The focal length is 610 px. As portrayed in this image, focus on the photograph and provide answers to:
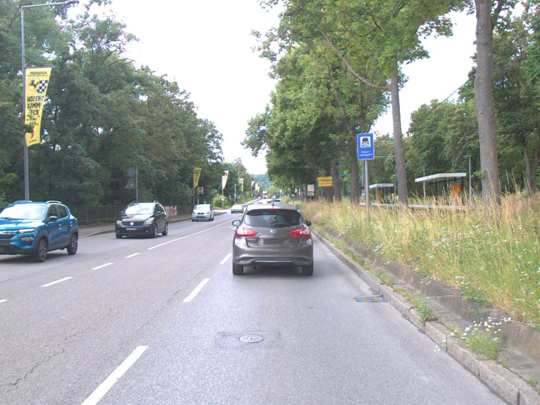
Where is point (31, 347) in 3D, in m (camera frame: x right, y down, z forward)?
(-2.52, 1.46, 6.42)

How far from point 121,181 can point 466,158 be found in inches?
1293

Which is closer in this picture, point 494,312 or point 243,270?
point 494,312

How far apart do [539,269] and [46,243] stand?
1277cm

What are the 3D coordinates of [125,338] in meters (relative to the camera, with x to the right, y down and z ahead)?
(-1.65, 1.48, 6.93)

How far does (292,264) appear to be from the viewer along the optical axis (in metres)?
12.6

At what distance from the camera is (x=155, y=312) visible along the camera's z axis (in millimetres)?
8675

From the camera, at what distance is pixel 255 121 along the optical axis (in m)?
52.1

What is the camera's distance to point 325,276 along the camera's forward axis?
13.2 m

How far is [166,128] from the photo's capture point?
2274 inches

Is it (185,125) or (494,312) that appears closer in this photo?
(494,312)

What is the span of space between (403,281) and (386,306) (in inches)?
65.6

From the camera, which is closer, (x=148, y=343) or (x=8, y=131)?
(x=148, y=343)

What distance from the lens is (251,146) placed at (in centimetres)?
5131

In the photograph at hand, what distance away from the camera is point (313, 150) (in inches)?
1965

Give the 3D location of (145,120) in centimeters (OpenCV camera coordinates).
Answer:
(-882, -553, 4303)

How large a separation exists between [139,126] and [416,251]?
33.4m

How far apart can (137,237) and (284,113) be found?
14.5 meters

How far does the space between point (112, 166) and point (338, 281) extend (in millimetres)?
30232

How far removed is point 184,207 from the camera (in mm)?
72142

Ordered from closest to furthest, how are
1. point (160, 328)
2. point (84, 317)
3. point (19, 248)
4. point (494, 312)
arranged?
1. point (494, 312)
2. point (160, 328)
3. point (84, 317)
4. point (19, 248)

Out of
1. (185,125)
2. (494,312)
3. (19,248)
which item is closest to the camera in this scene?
(494,312)

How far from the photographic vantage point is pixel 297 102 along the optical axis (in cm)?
3539
